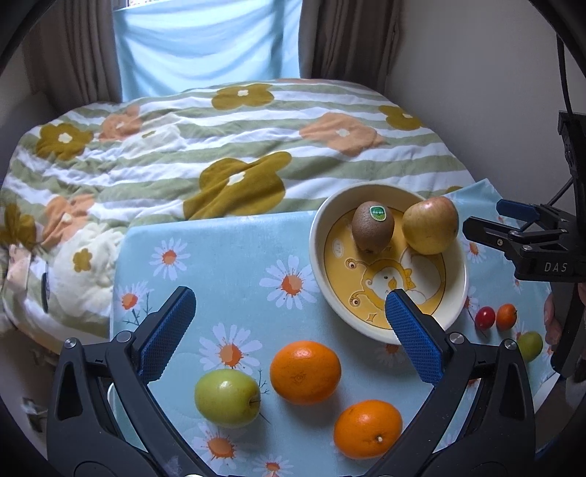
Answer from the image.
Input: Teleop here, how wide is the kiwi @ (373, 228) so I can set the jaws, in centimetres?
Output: Just about 5 centimetres.
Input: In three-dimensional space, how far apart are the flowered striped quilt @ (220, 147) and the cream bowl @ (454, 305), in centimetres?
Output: Approximately 69 centimetres.
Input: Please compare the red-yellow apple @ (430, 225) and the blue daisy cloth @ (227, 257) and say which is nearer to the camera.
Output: Going with the red-yellow apple.
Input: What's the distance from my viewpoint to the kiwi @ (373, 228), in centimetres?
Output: That's 23 centimetres.
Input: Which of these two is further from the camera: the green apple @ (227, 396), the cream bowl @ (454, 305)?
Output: I think the cream bowl.
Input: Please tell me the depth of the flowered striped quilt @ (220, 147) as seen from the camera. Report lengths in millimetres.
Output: Estimated at 646 millimetres.
